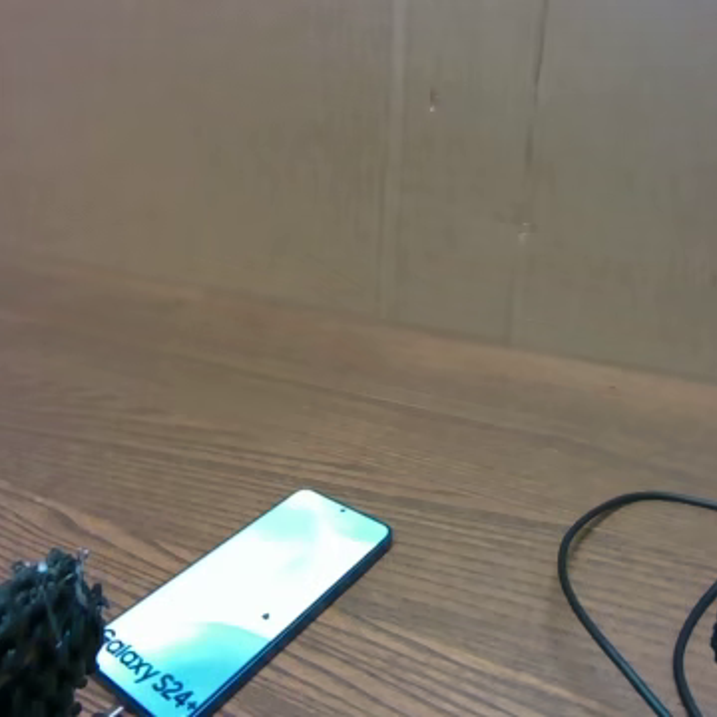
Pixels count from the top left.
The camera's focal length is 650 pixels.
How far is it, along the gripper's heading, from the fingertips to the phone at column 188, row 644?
14.6 cm
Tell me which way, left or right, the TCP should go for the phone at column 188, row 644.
left
